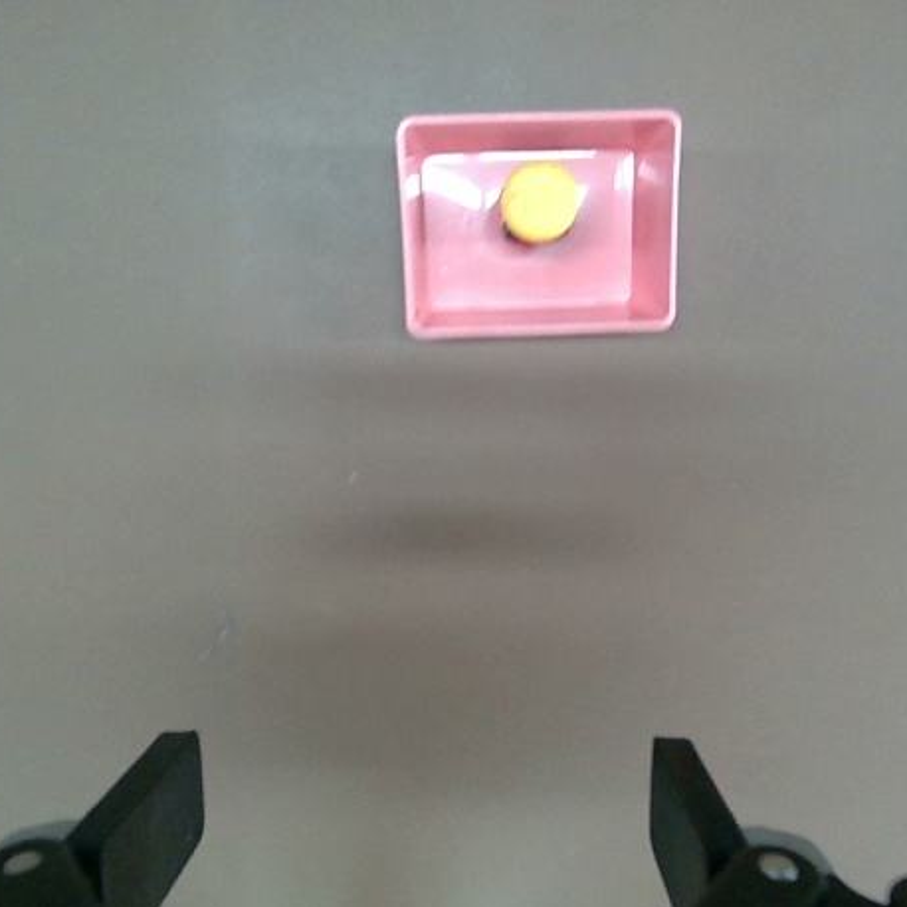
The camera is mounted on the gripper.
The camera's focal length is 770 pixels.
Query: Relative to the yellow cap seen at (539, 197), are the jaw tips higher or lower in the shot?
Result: Lower
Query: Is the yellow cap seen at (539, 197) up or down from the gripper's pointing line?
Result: Up
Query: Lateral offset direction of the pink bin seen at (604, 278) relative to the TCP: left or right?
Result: Right
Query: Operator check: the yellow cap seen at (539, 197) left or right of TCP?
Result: Right
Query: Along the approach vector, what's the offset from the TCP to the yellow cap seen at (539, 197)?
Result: 25.8 cm
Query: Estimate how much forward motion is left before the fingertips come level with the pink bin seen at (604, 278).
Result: 32.4 cm
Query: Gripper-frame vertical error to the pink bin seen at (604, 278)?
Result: Up by 14.6 cm
